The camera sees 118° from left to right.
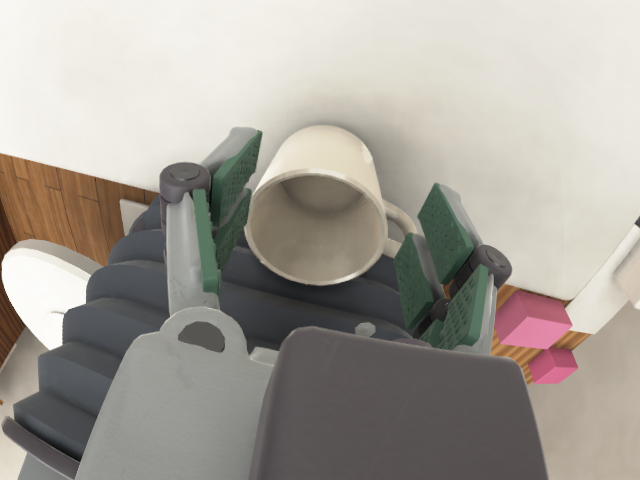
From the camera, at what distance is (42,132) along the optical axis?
8.95 inches

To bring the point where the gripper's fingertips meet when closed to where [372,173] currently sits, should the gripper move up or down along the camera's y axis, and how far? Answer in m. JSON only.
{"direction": "up", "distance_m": 0.031}

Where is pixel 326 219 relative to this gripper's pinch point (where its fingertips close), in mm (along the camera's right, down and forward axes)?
(-1, -6, 120)

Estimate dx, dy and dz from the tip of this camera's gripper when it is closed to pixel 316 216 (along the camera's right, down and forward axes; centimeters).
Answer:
(-0.9, -0.9, 12.2)

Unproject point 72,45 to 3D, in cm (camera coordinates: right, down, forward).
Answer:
(-22.0, -17.3, 17.5)

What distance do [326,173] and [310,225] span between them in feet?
0.319

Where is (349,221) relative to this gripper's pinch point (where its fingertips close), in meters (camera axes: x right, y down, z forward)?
(0.016, -0.004, 0.106)

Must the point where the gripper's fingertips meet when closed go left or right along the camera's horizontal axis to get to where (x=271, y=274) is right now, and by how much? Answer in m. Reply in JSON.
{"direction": "left", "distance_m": 0.040}

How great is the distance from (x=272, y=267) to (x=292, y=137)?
9.3 centimetres

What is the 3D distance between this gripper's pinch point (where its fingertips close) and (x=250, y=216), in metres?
0.060

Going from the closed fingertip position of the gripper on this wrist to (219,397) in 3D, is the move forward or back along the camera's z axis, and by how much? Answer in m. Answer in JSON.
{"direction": "back", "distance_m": 0.095}

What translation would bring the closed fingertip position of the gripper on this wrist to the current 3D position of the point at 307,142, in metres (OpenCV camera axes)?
(-0.014, -0.050, 0.052)

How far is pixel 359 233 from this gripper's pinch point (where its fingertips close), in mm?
87

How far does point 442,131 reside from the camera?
0.707 ft

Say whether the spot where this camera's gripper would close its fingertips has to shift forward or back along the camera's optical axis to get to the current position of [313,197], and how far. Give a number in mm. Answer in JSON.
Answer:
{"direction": "forward", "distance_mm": 119}

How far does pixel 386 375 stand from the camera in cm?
2.7

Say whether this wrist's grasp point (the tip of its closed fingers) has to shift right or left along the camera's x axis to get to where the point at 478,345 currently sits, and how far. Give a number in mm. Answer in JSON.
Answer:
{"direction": "right", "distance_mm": 33}

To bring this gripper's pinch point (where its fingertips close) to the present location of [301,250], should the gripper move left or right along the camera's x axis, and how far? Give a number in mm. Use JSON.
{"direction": "left", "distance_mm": 20}

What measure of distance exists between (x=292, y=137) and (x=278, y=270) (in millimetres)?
95

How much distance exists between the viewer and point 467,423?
2.4cm
